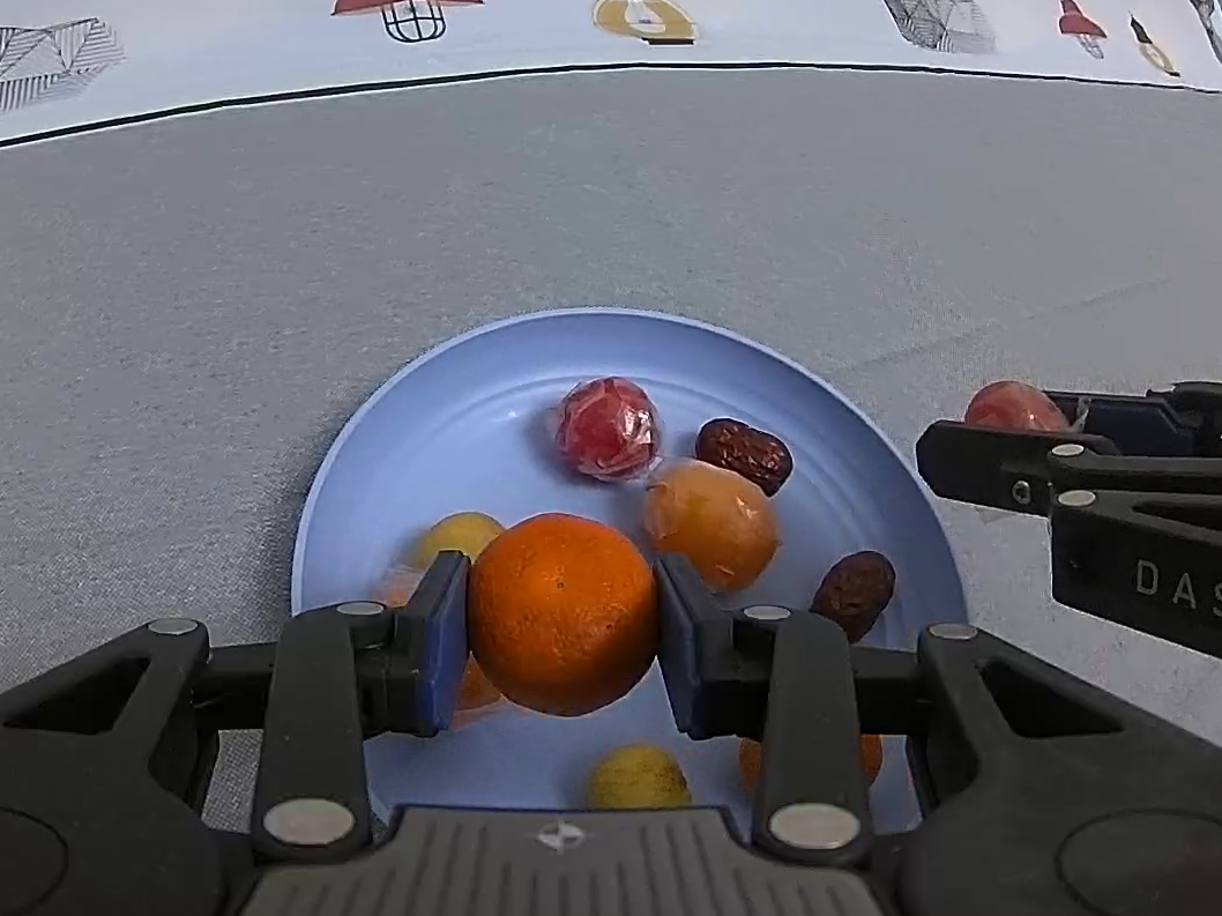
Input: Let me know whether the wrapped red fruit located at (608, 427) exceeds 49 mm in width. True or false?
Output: False.
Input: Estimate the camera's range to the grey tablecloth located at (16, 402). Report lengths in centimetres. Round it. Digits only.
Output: 24
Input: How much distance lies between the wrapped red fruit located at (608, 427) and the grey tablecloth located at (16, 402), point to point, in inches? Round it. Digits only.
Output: 8
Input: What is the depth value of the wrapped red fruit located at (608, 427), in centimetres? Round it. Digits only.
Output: 26
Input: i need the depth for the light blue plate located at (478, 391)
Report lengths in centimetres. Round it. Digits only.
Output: 27
